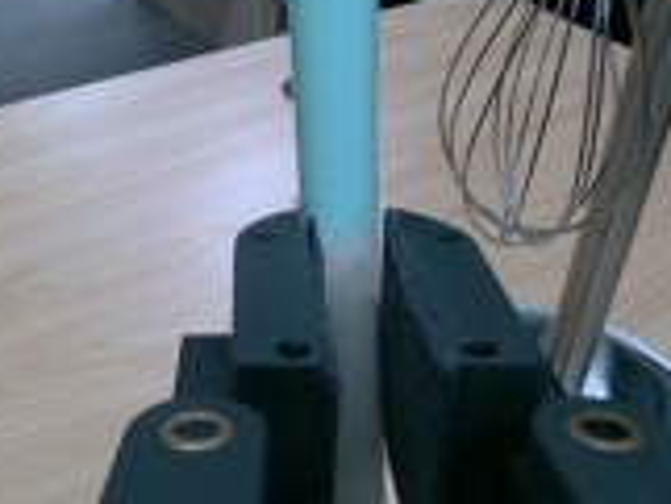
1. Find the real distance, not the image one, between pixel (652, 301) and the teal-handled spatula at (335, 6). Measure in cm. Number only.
40.1
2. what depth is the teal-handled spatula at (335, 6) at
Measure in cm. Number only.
9.6
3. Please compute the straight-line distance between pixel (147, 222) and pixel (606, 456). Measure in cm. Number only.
42.2
